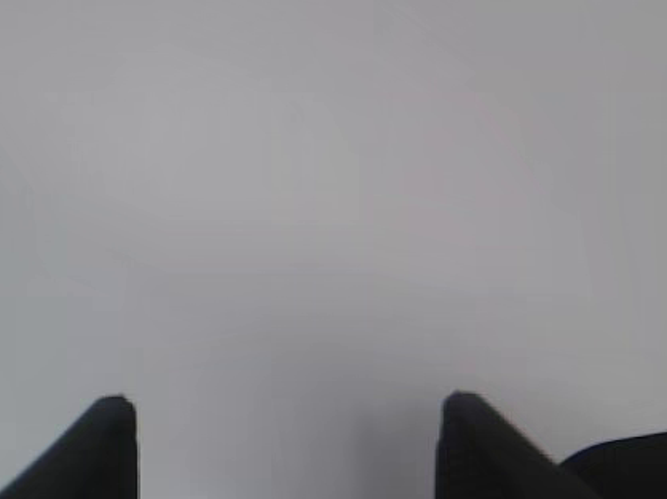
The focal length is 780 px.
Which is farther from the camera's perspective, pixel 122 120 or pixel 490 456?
pixel 122 120

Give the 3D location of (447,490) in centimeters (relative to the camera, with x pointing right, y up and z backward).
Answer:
(1.6, -3.4, -11.3)

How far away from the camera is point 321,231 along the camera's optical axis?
0.359 meters

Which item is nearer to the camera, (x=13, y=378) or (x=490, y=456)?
(x=490, y=456)

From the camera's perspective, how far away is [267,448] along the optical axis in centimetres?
35.9

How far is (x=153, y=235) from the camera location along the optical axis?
0.356 meters

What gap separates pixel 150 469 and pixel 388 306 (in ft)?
0.434

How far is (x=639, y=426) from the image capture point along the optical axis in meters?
0.365

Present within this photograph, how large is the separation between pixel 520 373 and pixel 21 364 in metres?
0.228

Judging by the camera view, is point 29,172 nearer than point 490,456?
No

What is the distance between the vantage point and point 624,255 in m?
0.363

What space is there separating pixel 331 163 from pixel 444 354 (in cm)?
10.1

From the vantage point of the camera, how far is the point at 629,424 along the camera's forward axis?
0.365 meters

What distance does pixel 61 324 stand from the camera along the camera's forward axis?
1.165 feet

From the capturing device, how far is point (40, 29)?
35.3 centimetres

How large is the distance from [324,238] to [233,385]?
0.079 meters

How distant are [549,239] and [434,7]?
117mm

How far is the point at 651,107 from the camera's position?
14.25 inches

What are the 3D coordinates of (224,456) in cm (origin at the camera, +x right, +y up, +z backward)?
(-5.0, -9.5, -35.9)

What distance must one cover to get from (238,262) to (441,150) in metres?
0.105

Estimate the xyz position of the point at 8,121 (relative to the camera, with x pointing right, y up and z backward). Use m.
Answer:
(-0.150, 0.059, -0.353)
